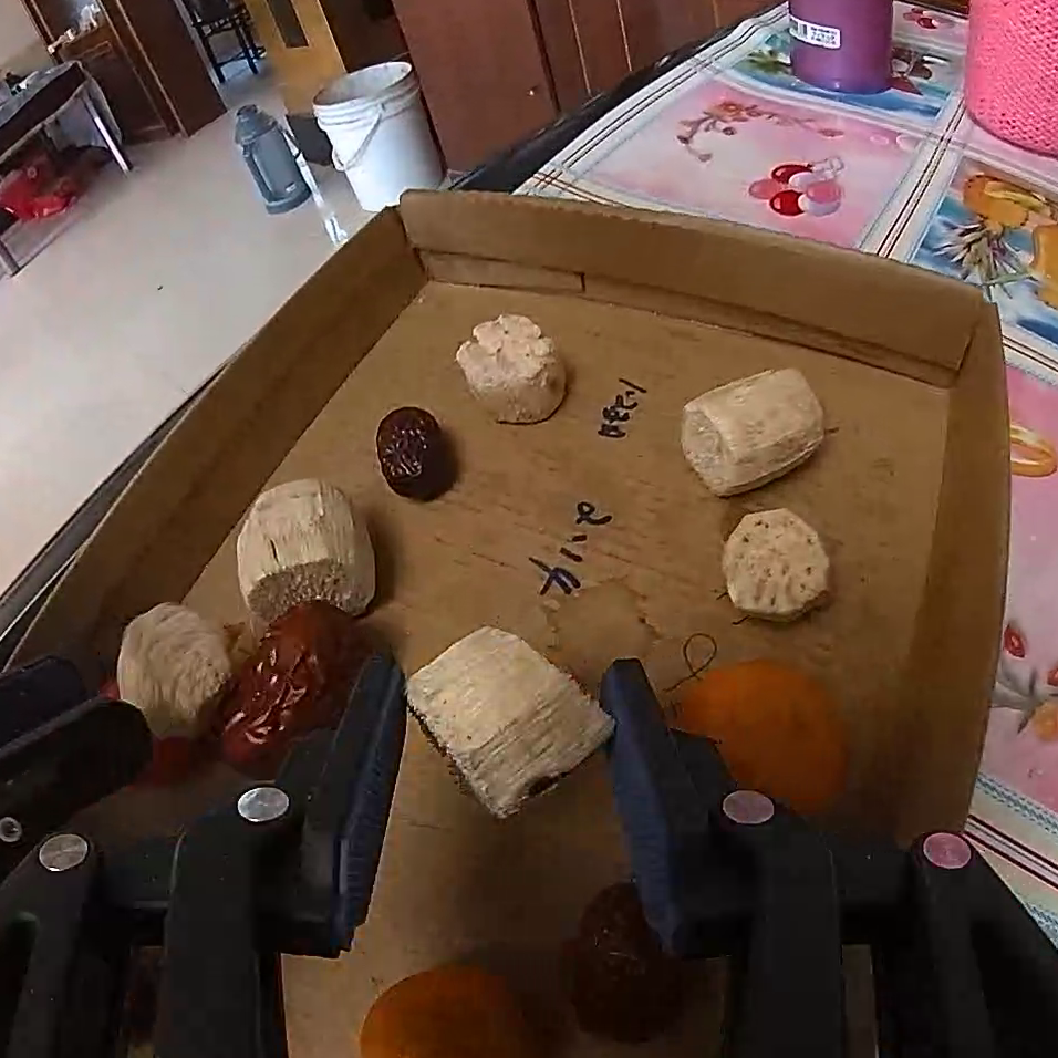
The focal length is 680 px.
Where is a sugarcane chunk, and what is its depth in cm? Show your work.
Location: (507, 718)
Edges: (446, 758), (561, 669)
Span in the image = √((561 − 446)² + (758 − 669)²) = 145 px
Real span ≈ 2.4 cm
Distance from the camera = focal length × real span ÷ span in the image = 680 × 2.4 ÷ 145 = 11.3 cm
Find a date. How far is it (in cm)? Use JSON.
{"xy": [618, 964], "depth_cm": 9.8}
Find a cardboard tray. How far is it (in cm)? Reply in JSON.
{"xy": [683, 253], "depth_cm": 19.1}
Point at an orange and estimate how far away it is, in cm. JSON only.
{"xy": [767, 730], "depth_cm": 10.8}
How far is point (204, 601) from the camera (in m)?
0.191
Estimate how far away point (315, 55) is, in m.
1.725
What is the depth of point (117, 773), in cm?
11.5
